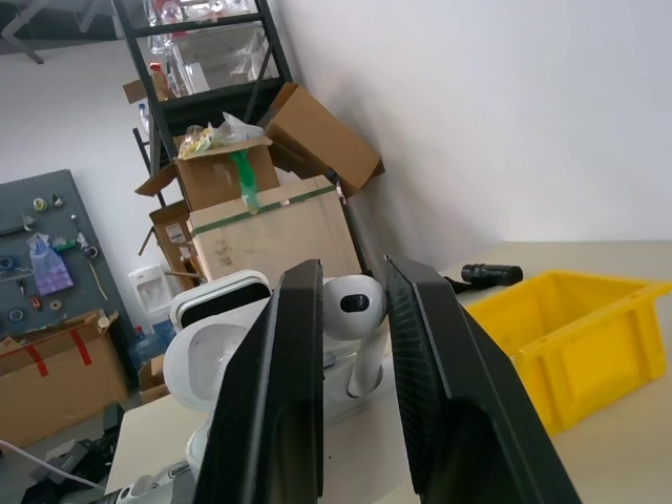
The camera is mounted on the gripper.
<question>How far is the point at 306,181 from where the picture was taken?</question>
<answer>45.9 inches</answer>
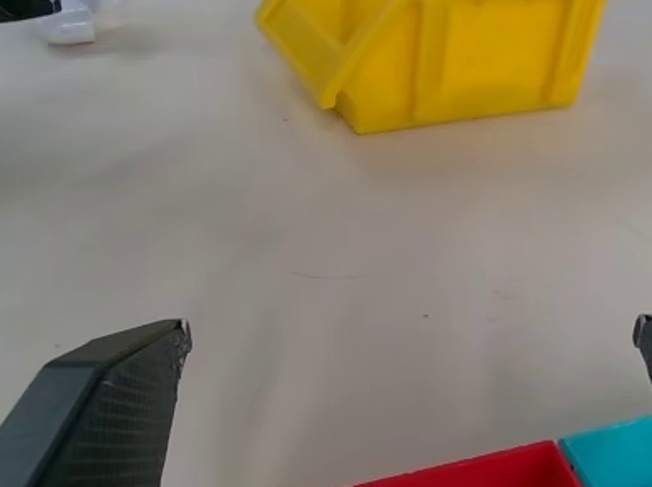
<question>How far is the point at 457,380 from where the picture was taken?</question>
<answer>8.7 inches</answer>
